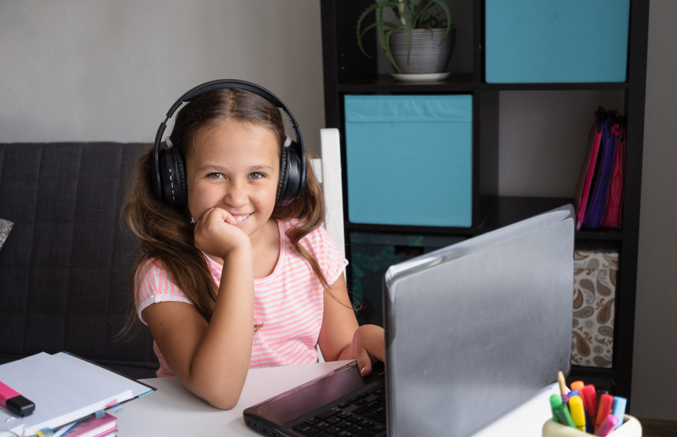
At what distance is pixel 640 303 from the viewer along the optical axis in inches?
76.9

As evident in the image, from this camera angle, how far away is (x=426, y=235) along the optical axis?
5.83ft

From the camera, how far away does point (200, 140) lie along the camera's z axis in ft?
3.25

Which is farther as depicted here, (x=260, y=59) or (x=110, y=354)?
(x=260, y=59)

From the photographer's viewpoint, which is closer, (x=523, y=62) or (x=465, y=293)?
(x=465, y=293)

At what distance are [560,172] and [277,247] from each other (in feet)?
3.67

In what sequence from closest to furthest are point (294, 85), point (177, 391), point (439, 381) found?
point (439, 381) < point (177, 391) < point (294, 85)

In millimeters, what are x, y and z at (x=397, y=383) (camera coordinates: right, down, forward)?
(50, 141, 548)

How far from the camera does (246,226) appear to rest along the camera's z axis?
1.00m

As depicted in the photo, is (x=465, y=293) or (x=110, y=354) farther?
(x=110, y=354)

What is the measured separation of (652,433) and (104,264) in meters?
1.66

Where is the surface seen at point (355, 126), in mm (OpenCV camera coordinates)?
(45, -250, 1739)

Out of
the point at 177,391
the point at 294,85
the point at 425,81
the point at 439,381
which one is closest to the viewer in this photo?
the point at 439,381

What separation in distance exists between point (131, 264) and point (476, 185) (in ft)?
3.08

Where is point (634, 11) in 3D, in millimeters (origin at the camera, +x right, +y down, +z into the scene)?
(680, -475, 1474)

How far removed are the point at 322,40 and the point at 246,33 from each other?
1.72 ft

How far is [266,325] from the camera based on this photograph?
1.11m

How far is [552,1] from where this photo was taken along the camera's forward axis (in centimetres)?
153

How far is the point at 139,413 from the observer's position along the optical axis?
78 centimetres

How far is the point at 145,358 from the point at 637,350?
146 cm

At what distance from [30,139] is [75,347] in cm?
101

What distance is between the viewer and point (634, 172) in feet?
5.11

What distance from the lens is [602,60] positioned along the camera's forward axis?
1528 mm
